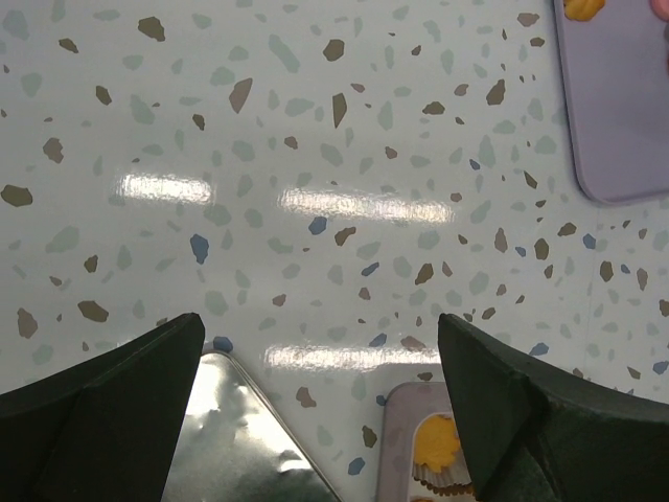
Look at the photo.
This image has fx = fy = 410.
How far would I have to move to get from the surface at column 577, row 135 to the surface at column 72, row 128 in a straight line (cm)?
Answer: About 39.3 cm
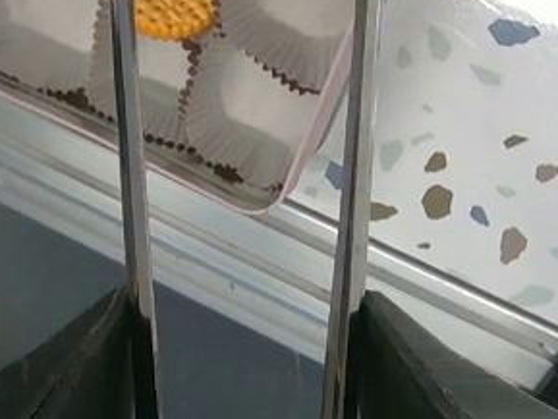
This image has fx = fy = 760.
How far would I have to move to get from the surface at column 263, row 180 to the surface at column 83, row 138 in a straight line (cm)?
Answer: About 12.3 cm
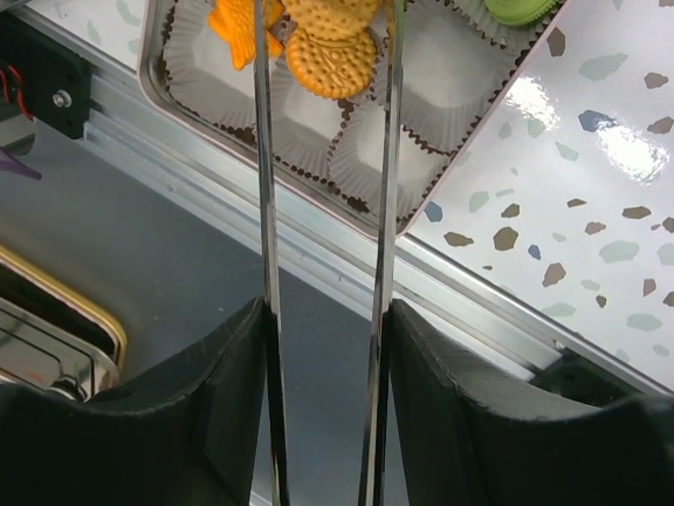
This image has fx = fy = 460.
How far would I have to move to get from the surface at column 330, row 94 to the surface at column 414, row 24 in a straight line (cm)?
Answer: About 5.6 cm
